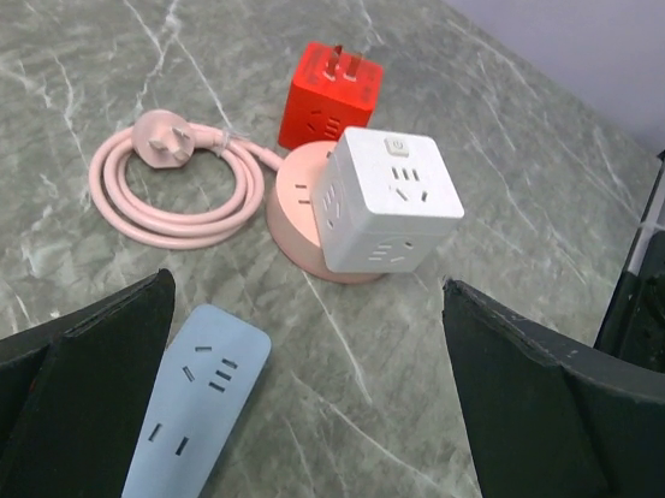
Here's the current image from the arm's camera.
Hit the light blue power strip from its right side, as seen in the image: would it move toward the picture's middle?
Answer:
No.
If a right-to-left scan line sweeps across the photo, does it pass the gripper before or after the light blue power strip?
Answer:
Before.
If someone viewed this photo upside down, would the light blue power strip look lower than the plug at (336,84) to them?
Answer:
No.
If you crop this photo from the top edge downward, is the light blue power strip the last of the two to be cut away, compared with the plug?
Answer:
Yes.
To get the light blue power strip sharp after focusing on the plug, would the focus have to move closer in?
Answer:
Yes.
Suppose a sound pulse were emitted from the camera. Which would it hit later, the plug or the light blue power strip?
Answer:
The plug.
